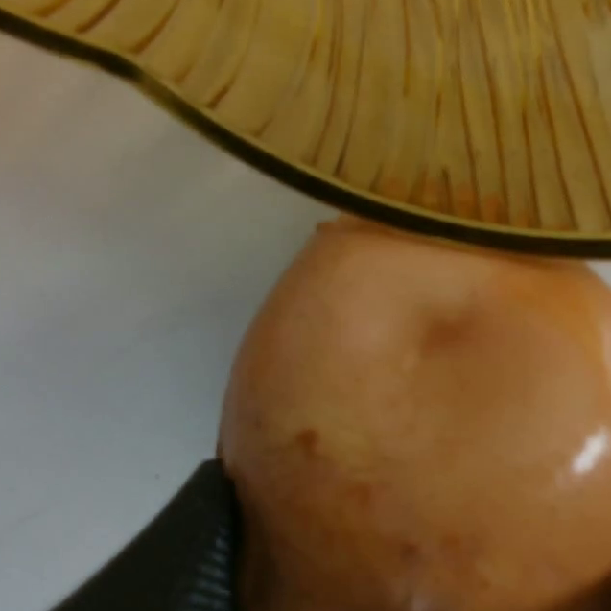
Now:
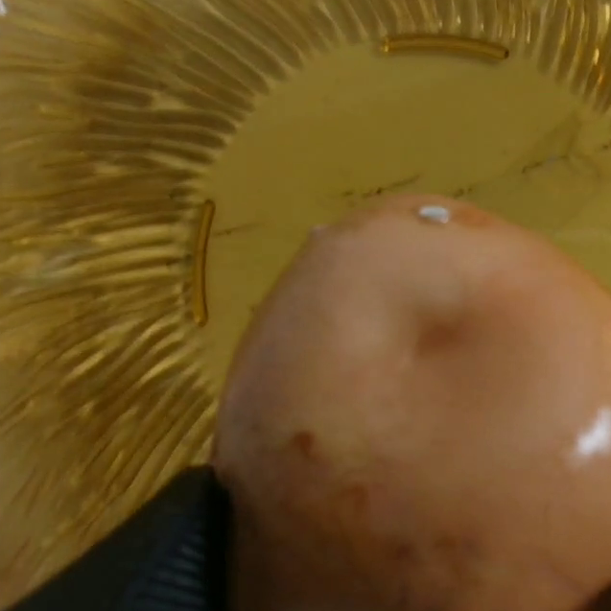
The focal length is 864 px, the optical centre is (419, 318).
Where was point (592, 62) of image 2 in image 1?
out of view
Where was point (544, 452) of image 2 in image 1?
moved
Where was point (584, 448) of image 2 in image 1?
moved
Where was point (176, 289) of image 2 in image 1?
out of view
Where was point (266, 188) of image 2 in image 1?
out of view
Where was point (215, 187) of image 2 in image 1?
out of view
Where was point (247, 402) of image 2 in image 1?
on the gripper
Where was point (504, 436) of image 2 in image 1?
moved
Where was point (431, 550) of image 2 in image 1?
moved
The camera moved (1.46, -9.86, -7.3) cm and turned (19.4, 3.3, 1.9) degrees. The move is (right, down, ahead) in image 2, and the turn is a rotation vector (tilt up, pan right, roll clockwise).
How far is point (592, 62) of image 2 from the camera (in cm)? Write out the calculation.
In image 1: out of view, so can't triangulate
Depth by eye ≈ 18.8 cm
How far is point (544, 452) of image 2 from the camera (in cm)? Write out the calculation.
In image 1: it moved, so can't triangulate
Depth by eye ≈ 9.5 cm
